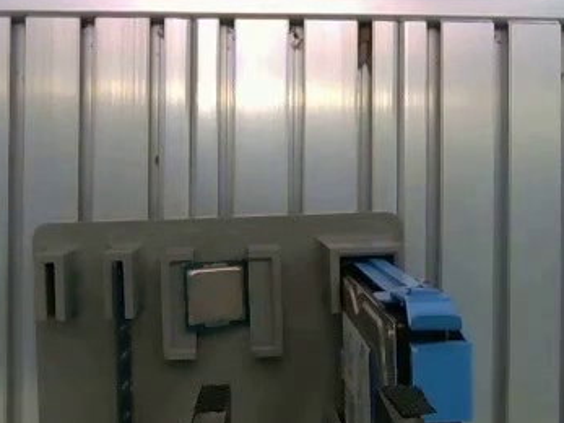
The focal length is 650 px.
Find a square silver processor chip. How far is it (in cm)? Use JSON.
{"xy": [215, 287], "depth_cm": 35.2}
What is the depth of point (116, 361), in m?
0.33
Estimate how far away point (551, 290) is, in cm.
37.4
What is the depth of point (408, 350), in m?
0.21
